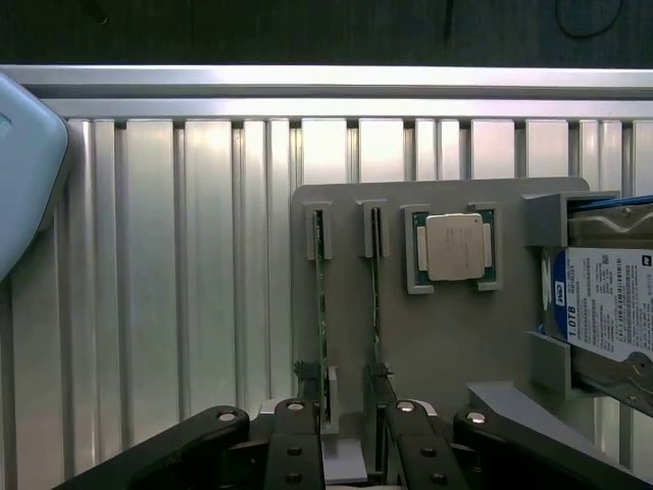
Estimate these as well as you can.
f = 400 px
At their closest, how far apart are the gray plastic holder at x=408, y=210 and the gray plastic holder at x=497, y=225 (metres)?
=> approx. 0.028 m
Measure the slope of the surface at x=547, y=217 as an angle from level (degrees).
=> approx. 89 degrees
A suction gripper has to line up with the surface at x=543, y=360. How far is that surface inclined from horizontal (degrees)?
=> approx. 89 degrees
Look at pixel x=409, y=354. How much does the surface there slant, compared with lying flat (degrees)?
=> approx. 1 degree
